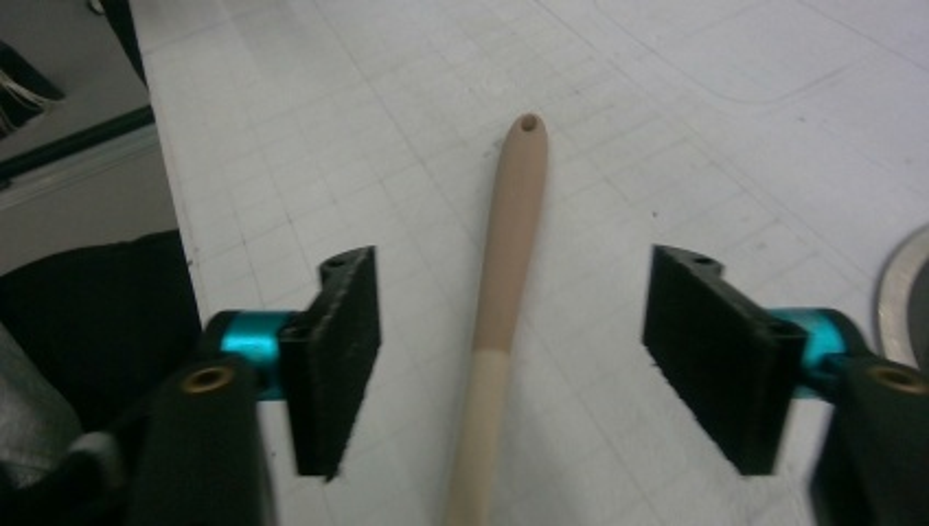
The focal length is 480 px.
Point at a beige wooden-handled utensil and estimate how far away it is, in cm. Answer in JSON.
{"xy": [520, 169], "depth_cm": 21.7}
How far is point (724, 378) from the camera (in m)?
0.08
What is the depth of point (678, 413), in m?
0.17
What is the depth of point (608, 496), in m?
0.16
